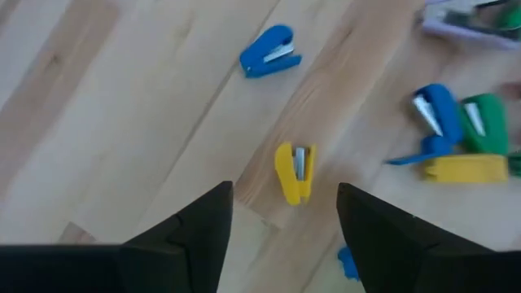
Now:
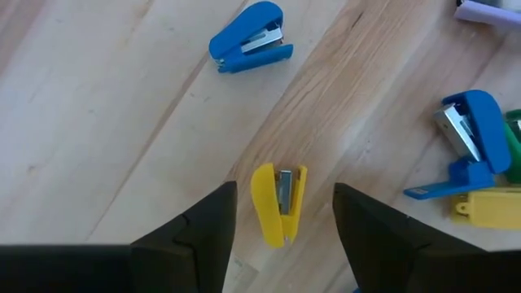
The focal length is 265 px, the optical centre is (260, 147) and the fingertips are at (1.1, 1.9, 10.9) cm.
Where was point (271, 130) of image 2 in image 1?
[287, 119]
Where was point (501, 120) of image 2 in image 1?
[455, 105]
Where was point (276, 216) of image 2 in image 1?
[294, 181]
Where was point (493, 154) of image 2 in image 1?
[451, 130]
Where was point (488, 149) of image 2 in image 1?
[447, 127]
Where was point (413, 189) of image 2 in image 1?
[395, 158]
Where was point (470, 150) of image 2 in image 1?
[434, 128]
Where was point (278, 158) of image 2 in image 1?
[293, 139]
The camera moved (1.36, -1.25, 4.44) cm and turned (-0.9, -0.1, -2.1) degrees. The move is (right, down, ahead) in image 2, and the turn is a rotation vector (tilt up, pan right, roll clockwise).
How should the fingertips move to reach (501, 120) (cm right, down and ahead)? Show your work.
In image 1: (455, 105)
Lens distortion: small
With the camera's turn undone = (455, 105) rotated by (0.9, 0.1, 2.1) degrees = (458, 108)
Shift in x = 458 - 501 = -43 px
Pixels from centre = 458 - 260 = 198 px
Depth = (focal length * move right - pixels from centre * move ahead) / shift = (265 * 1.36 - 198 * 4.44) / (-43) = (360.4 - 879.12) / (-43) = -518.72 / (-43) = 12.1 cm
Right of the camera = (x - centre x) * depth / focal length = (501 - 260) * 12.1 / 265 = 11.0 cm
Down from the camera = (y - centre y) * depth / focal length = (120 - 147) * 12.1 / 265 = -1.2 cm
Offset = (right, down, depth) - fingertips = (11.0, -1.2, 12.1) - (1.1, 1.9, 10.9) = (9.9, -3.1, 1.2) cm
Between the fingers? no
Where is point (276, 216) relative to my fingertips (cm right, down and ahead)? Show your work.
In image 1: (294, 181)
Lens distortion: small
With the camera's turn undone = (294, 181) rotated by (0.9, 0.1, 2.1) degrees = (293, 178)
Shift in y = 178 - 216 = -38 px
Pixels from centre = 178 - 147 = 31 px
Depth = (focal length * move down - pixels from centre * move ahead) / shift = (265 * (-1.25) - 31 * 4.44) / (-38) = (-331.25 - 137.64) / (-38) = -468.89 / (-38) = 12.3 cm
Right of the camera = (x - centre x) * depth / focal length = (276 - 260) * 12.3 / 265 = 0.7 cm
Down from the camera = (y - centre y) * depth / focal length = (216 - 147) * 12.3 / 265 = 3.2 cm
Offset = (right, down, depth) - fingertips = (0.7, 3.2, 12.3) - (1.1, 1.9, 10.9) = (-0.4, 1.3, 1.4) cm
Between the fingers? maybe
